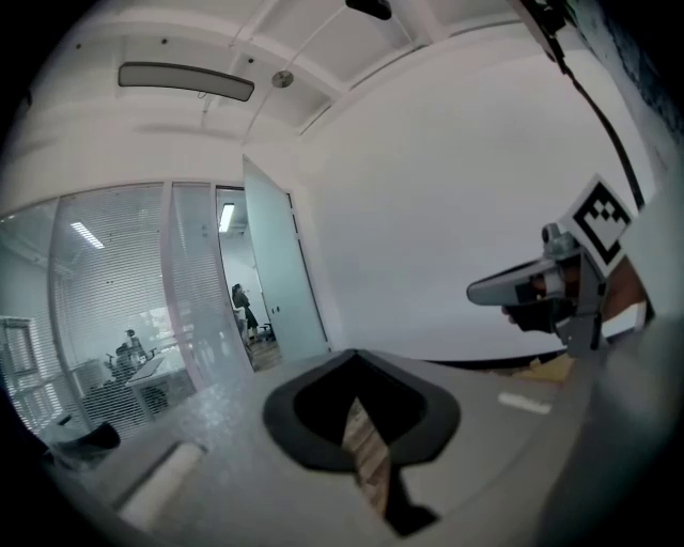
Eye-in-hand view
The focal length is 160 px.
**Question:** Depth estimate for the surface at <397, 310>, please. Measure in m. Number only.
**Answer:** 1.410

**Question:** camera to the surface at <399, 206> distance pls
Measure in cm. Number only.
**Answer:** 127.6

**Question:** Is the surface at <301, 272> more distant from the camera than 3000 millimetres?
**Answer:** No

